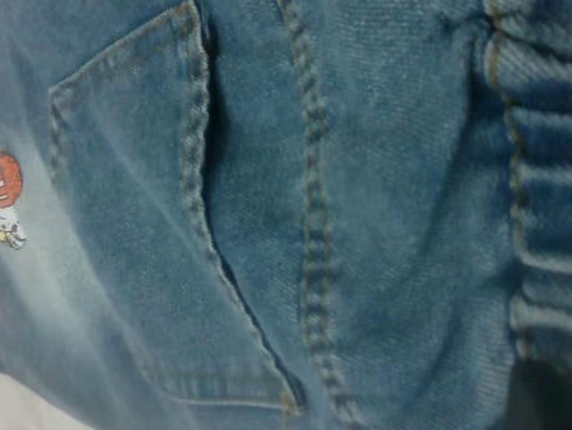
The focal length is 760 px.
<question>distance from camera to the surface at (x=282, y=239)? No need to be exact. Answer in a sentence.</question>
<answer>The surface at (x=282, y=239) sits about 0.18 m away.</answer>
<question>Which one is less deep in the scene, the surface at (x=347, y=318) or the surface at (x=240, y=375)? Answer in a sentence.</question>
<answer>The surface at (x=347, y=318) is closer.</answer>
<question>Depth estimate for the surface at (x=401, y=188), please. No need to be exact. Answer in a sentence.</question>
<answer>I'd estimate 0.14 m.</answer>
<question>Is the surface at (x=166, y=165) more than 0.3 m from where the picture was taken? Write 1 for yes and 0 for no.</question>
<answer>0</answer>
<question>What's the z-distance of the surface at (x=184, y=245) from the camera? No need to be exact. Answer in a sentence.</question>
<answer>I'd say 0.23 m.</answer>
